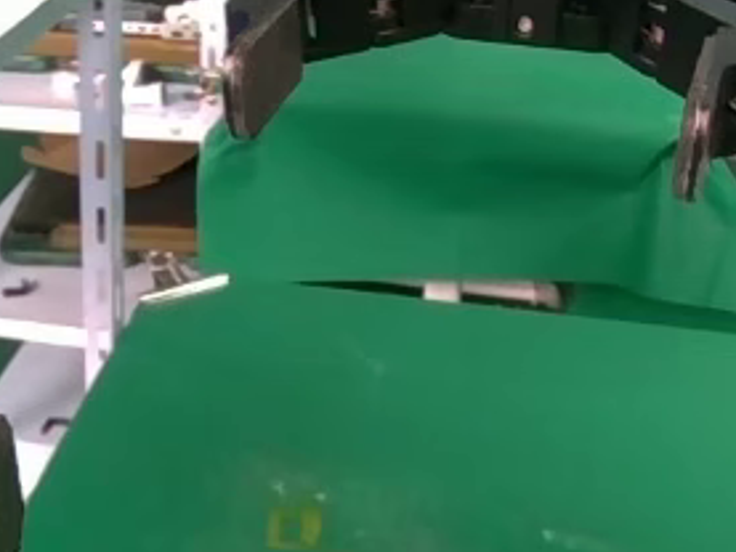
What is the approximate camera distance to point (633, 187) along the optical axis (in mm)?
1383

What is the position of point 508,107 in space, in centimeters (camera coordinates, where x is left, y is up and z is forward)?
(-15.8, 19.0, 135.5)

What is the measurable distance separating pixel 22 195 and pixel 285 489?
1486 mm

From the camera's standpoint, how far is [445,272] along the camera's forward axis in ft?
4.730

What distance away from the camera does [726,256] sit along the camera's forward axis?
1353 mm

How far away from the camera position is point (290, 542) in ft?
2.177

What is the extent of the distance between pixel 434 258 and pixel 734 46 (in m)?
1.171

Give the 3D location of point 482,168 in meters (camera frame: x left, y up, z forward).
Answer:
(-0.132, 0.124, 1.384)

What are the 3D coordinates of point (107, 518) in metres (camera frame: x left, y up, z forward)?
(0.154, -0.143, 0.665)

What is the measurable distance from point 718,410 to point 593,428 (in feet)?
0.321

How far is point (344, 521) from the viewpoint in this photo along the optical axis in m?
0.683

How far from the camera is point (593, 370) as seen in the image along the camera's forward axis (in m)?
0.852

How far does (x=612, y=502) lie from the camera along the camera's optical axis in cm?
71.9

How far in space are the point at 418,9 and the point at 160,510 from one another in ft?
1.407

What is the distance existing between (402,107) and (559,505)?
2.393 ft

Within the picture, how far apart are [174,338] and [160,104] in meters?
0.717

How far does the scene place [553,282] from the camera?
4.733ft

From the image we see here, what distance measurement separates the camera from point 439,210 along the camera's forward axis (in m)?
1.412
